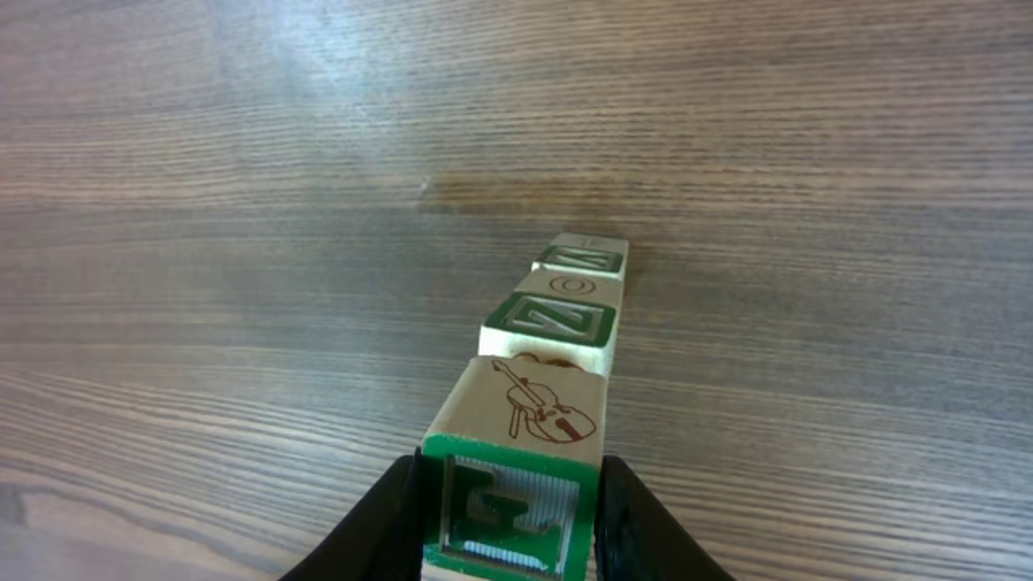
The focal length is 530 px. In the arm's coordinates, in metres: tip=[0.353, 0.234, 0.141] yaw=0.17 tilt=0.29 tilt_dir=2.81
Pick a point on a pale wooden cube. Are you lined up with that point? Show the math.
Pale wooden cube: at (578, 252)
Spot straight below the gripper: (510, 481)
Gap right in the image ~ -0.005 m (measured in the arm's xy plane; from this camera angle, the point appears right of the landing spot)
Gap up in the image ~ 0.017 m
Image right, in the arm's axes = (cos(yaw), sin(yaw)) = (cos(0.17), sin(0.17)) = (0.986, 0.169)
Image up, in the arm's axes = (-sin(yaw), cos(yaw)) = (-0.169, 0.986)
Move = gap right * image right + gap up * image up = -0.005 * (0.986, 0.169) + 0.017 * (-0.169, 0.986) = (-0.008, 0.016) m
New position = tip + move = (0.353, 0.234) + (-0.008, 0.016) = (0.345, 0.250) m
Length of the move = sqrt((-0.008)**2 + 0.016**2) = 0.018 m
Lined up (within 0.02 m)? 0.018 < 0.02, so yes
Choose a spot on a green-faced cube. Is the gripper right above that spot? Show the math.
Green-faced cube: at (514, 434)
Spot straight below the gripper: (510, 481)
Gap right in the image ~ 0.002 m
Gap up in the image ~ 0.011 m
Image right, in the arm's axes = (cos(yaw), sin(yaw)) = (cos(0.17), sin(0.17)) = (0.986, 0.169)
Image up, in the arm's axes = (-sin(yaw), cos(yaw)) = (-0.169, 0.986)
Move = gap right * image right + gap up * image up = 0.002 * (0.986, 0.169) + 0.011 * (-0.169, 0.986) = (0.000, 0.011) m
New position = tip + move = (0.353, 0.234) + (0.000, 0.011) = (0.353, 0.245) m
Length of the move = sqrt(0.000**2 + 0.011**2) = 0.011 m
Lined up (within 0.02 m)? 0.011 < 0.02, so yes
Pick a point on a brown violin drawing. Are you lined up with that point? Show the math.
Brown violin drawing: at (557, 422)
Spot straight below the gripper: (510, 481)
Gap right in the image ~ 0.008 m
Gap up in the image ~ 0.011 m
Image right, in the arm's axes = (cos(yaw), sin(yaw)) = (cos(0.17), sin(0.17)) = (0.986, 0.169)
Image up, in the arm's axes = (-sin(yaw), cos(yaw)) = (-0.169, 0.986)
Move = gap right * image right + gap up * image up = 0.008 * (0.986, 0.169) + 0.011 * (-0.169, 0.986) = (0.006, 0.012) m
New position = tip + move = (0.353, 0.234) + (0.006, 0.012) = (0.359, 0.246) m
Length of the move = sqrt(0.006**2 + 0.012**2) = 0.013 m
Lined up (within 0.02 m)? 0.013 < 0.02, so yes
